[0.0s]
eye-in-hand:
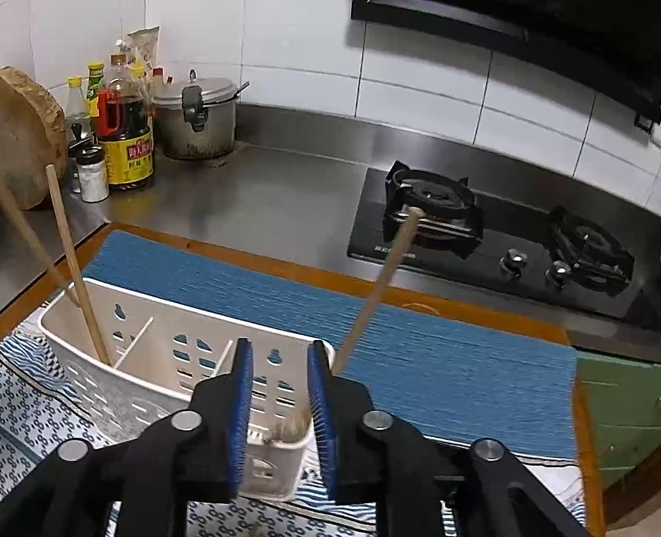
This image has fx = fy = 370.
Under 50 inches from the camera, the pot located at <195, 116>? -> Yes.
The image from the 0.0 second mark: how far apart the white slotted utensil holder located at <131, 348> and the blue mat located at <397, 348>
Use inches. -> The actual distance between the white slotted utensil holder located at <131, 348> and the blue mat located at <397, 348> is close to 11.2 inches.
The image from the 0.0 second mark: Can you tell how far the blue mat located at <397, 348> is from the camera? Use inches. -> Along the camera's viewing axis, the blue mat located at <397, 348> is 16.1 inches out.
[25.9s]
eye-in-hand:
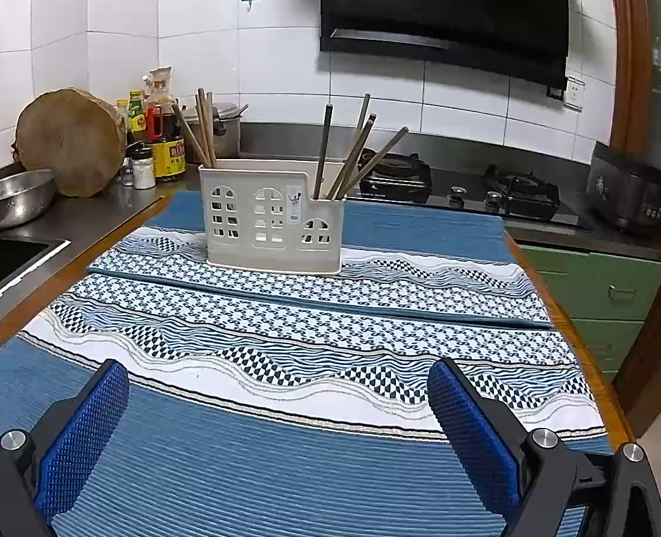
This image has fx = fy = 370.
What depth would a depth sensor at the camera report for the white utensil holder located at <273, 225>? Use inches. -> In this image, the depth of the white utensil holder located at <273, 225> is roughly 18.9 inches.
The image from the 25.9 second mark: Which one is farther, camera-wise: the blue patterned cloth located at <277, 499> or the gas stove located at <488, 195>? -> Comparing the blue patterned cloth located at <277, 499> with the gas stove located at <488, 195>, the object at greater depth is the gas stove.
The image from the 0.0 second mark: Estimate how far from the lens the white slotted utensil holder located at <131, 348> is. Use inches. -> The depth at the white slotted utensil holder located at <131, 348> is 8.5 inches.
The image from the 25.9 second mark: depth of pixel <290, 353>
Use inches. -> Looking through the camera, pixel <290, 353> is about 14.7 inches away.
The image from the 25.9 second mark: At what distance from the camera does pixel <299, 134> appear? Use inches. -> From the lens, pixel <299, 134> is about 49.3 inches away.
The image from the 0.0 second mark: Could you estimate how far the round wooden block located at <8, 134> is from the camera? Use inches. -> The distance from the camera to the round wooden block located at <8, 134> is 18.6 inches.
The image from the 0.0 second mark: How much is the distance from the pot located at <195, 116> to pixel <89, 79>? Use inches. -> In the real scene, the pot located at <195, 116> and pixel <89, 79> are separated by 12.1 inches, point to point.
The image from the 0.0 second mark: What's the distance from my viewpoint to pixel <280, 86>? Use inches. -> The camera sees pixel <280, 86> at a depth of 36.0 inches.
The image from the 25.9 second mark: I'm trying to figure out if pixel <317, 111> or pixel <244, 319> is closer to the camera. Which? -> Looking at pixel <317, 111> and pixel <244, 319>, what sits nearer the lens is pixel <244, 319>.
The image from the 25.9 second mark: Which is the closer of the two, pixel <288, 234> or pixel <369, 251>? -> Depth-wise, of pixel <288, 234> and pixel <369, 251>, the nearer is pixel <288, 234>.
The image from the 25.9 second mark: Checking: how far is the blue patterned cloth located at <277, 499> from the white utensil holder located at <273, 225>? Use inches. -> distance from the blue patterned cloth located at <277, 499> to the white utensil holder located at <273, 225> is roughly 13.3 inches
